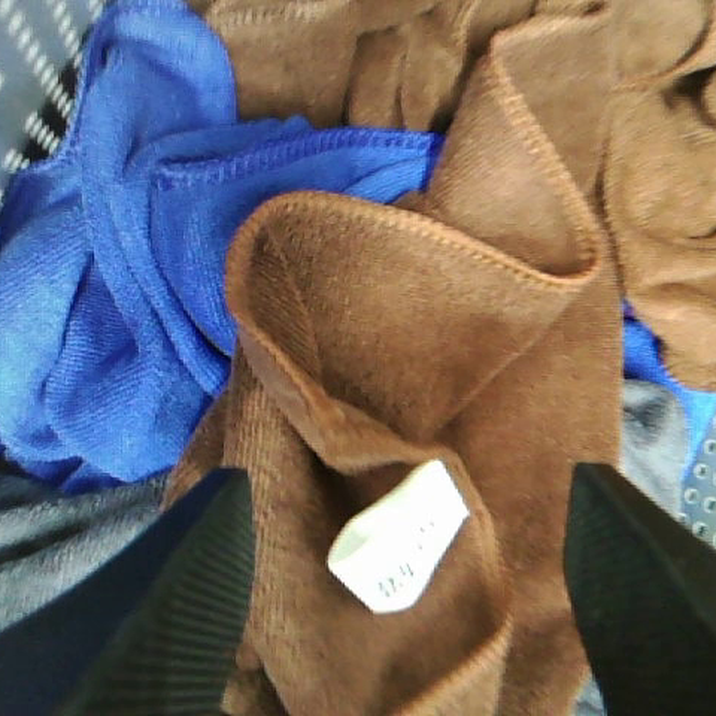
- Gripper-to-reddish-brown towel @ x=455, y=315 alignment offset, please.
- Right: 1.4 cm, up: 0.5 cm
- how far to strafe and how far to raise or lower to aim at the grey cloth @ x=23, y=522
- Left: 9.1 cm, down: 3.5 cm
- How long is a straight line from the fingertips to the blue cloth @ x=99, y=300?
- 11.2 cm
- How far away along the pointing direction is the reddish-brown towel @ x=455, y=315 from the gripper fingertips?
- 8.3 cm
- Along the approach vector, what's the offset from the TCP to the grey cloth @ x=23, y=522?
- 4.9 cm
